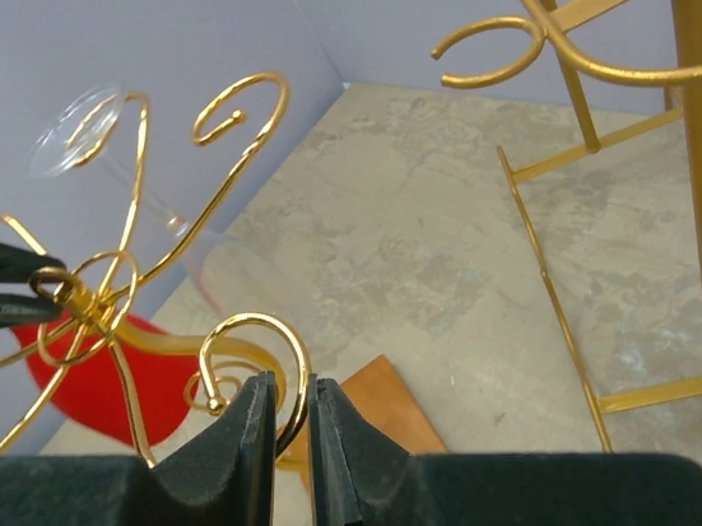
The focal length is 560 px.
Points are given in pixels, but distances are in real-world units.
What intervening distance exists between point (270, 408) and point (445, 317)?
0.432 metres

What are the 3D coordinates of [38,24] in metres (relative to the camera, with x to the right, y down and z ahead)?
(-0.340, -0.260, 0.573)

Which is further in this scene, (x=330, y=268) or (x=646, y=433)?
(x=330, y=268)

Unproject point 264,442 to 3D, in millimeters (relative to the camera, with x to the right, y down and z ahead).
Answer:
(-15, 31, 94)

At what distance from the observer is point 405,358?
1.715ft

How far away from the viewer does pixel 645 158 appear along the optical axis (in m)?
0.532

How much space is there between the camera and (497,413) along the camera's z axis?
0.454 metres

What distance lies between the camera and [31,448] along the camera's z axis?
69.5 centimetres

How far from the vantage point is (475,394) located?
1.548 ft

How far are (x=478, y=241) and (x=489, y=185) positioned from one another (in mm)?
73

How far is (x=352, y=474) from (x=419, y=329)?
46.5cm

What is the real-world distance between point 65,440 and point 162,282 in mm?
244

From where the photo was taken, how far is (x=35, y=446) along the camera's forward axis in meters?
0.697

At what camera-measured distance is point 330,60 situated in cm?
83.6

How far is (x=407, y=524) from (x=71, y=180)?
2.310 feet

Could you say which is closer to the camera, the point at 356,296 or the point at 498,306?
the point at 498,306

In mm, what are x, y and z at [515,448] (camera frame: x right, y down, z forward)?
(124, 142, 432)

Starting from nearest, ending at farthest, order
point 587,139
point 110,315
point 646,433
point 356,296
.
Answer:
1. point 110,315
2. point 646,433
3. point 587,139
4. point 356,296

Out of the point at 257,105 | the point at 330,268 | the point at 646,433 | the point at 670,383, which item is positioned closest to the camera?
the point at 670,383

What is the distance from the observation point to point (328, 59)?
2.736 feet

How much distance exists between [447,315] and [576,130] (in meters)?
0.239

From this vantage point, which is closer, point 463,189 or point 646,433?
point 646,433

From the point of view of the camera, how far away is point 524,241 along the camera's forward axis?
53.9 centimetres
